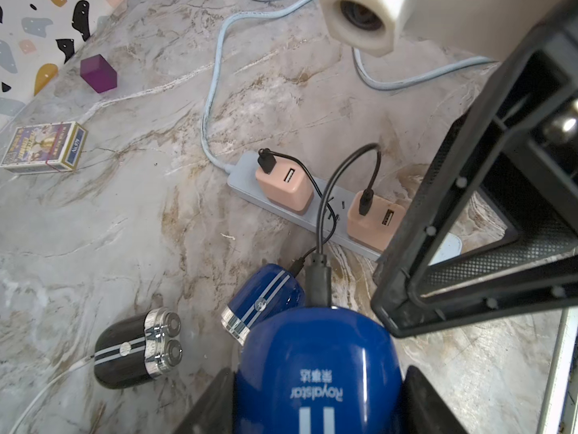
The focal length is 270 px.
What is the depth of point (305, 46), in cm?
37.0
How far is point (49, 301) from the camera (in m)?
0.284
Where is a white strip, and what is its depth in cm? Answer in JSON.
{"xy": [329, 413], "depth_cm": 7.3}
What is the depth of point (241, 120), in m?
0.339
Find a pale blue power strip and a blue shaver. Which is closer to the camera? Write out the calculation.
Pale blue power strip: pixel (242, 181), depth: about 27.4 cm
Blue shaver: pixel (269, 294), depth: about 22.7 cm
Comparison: 22.7 < 27.4
Closer to the camera: blue shaver
